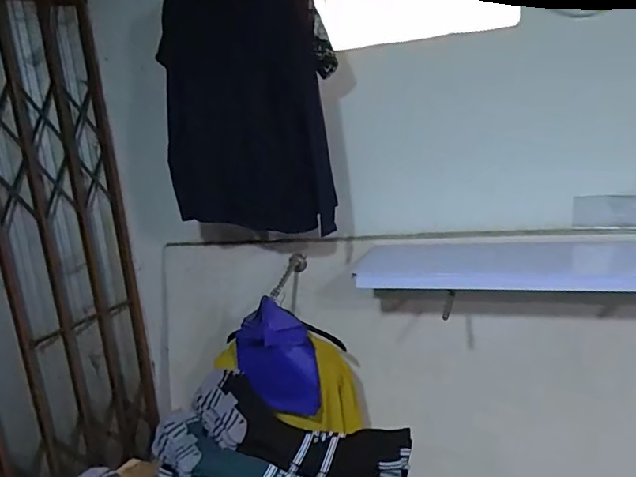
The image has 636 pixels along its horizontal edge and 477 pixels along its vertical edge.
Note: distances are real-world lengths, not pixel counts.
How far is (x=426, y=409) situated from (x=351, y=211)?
68.5cm

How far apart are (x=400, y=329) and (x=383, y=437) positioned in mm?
591

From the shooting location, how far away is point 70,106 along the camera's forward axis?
1.86m

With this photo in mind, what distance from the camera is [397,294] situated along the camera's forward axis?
1.62 meters

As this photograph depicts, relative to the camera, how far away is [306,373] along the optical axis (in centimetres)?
147.3

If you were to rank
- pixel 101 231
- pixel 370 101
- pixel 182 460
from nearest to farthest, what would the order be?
1. pixel 182 460
2. pixel 370 101
3. pixel 101 231

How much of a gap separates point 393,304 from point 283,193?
51.1 cm

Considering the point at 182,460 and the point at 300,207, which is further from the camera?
the point at 300,207

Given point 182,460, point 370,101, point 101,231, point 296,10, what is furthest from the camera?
point 101,231

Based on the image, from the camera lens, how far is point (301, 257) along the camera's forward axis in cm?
174.8

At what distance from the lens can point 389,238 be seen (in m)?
1.71

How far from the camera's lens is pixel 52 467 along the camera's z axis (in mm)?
1863

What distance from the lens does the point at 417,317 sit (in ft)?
5.19

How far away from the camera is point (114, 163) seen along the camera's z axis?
1.98 metres

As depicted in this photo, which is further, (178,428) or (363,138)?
(363,138)

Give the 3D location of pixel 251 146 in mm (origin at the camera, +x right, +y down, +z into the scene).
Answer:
(-204, -284, 1569)

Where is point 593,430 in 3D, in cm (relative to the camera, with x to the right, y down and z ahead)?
(81.1, 56.3, 147.0)

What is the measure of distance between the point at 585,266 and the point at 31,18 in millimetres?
1955

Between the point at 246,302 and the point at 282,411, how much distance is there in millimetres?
460

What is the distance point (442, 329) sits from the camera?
157.3 centimetres

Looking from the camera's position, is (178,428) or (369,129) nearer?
(178,428)

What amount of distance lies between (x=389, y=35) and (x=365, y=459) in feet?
4.36

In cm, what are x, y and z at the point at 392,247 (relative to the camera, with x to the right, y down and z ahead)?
(25.1, 3.1, 169.9)
